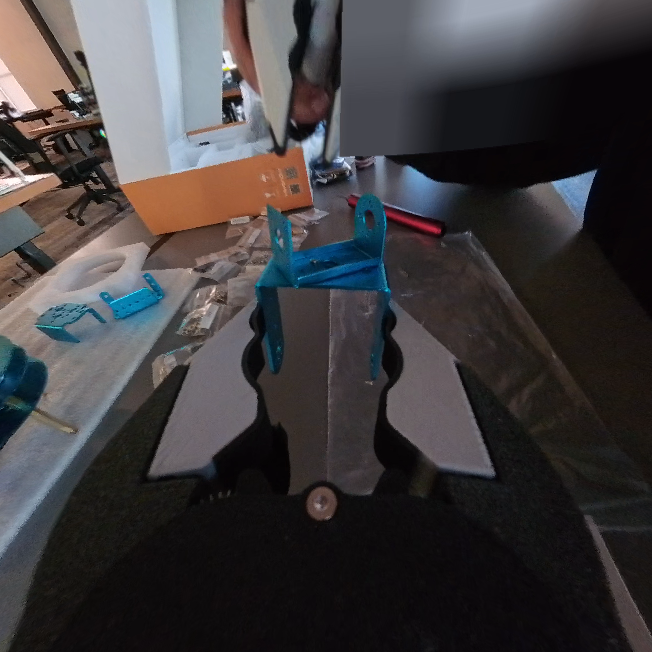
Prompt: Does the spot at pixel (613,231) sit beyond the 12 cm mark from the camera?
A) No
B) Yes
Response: B) Yes

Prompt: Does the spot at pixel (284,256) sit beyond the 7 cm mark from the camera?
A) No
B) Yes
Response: B) Yes

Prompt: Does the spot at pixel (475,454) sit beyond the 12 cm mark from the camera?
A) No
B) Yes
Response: A) No

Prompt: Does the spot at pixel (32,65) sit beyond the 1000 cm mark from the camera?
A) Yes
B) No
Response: B) No

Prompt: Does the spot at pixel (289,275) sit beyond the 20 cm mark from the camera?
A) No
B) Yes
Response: A) No

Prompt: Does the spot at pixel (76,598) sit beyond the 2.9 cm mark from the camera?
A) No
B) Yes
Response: B) Yes

